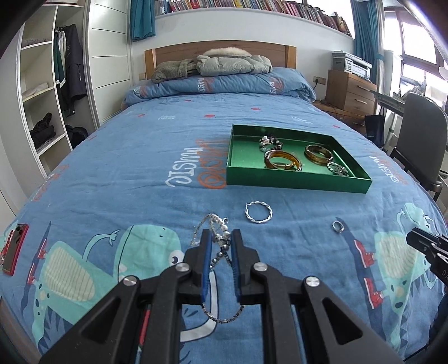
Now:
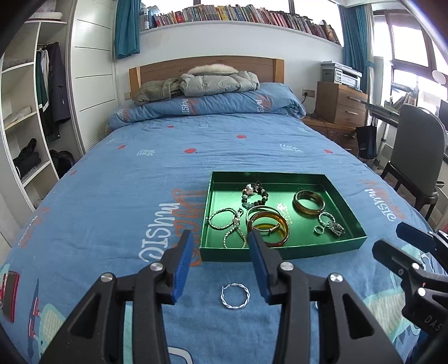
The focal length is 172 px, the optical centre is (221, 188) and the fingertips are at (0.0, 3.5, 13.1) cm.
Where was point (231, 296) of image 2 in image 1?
[255, 212]
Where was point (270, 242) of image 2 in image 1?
[286, 171]
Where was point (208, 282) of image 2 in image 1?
[233, 200]
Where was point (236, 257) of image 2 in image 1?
[258, 181]
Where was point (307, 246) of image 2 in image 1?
[320, 174]
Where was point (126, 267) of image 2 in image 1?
[151, 192]
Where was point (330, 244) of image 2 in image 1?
[340, 177]
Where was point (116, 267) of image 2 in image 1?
[141, 193]
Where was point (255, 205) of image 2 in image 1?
[271, 150]
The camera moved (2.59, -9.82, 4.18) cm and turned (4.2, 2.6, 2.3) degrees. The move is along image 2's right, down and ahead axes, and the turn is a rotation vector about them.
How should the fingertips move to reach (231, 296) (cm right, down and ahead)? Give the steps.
Same point in image 1: (255, 212)
Lens distortion: too large to triangulate
Depth by eye ≈ 20.3 cm
Right of the camera ≈ 1.4 cm
Down from the camera ≈ 14.8 cm
From the fingertips = (right, down, depth) − fingertips = (1.4, 14.8, 20.3) − (0.0, 3.5, 13.1) = (1.4, 11.3, 7.2) cm
Between the fingers? no
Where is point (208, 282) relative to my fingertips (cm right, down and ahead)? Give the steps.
Same point in image 1: (233, 200)
Lens distortion: too large to triangulate
Depth by eye ≈ 22.1 cm
Right of the camera ≈ -1.9 cm
Down from the camera ≈ 13.6 cm
From the fingertips = (right, down, depth) − fingertips = (-1.9, 13.6, 22.1) − (0.0, 3.5, 13.1) = (-1.9, 10.1, 9.0) cm
Between the fingers? no
